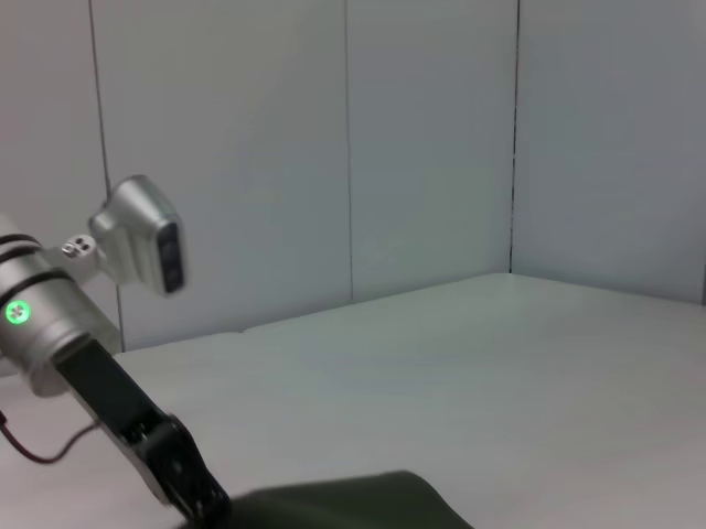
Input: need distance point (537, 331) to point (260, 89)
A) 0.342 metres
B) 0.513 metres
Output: B
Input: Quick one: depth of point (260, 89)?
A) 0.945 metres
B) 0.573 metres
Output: A
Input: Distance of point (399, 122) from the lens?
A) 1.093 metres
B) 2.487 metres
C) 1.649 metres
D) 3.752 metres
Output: A
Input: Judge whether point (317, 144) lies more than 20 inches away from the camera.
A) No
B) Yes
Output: B
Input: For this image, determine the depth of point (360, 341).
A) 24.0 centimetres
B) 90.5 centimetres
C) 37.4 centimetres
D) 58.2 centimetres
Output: B
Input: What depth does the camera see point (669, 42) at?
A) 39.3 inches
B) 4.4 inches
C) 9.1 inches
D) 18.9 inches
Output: A
